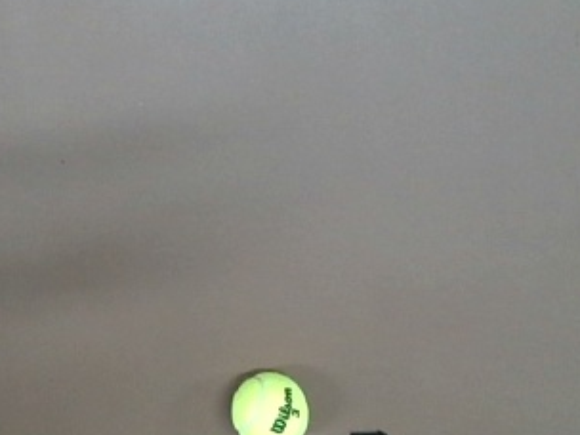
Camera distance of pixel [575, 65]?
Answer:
around 658 mm
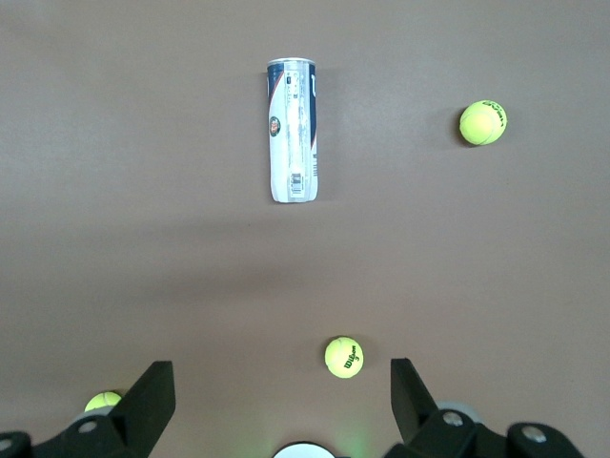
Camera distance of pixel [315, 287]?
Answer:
around 668 mm
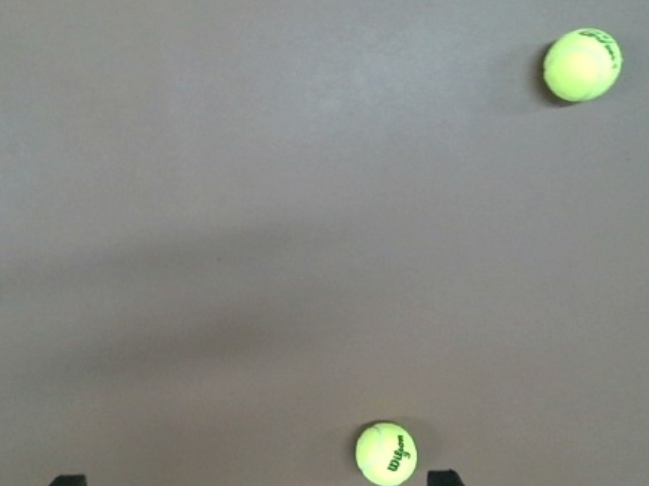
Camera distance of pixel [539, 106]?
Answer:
around 614 mm
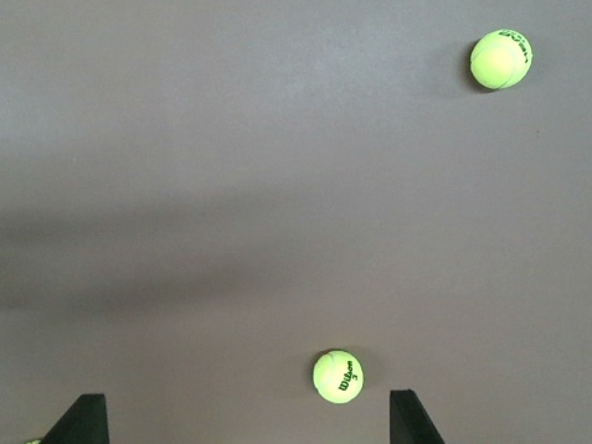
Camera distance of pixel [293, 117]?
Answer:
around 618 mm
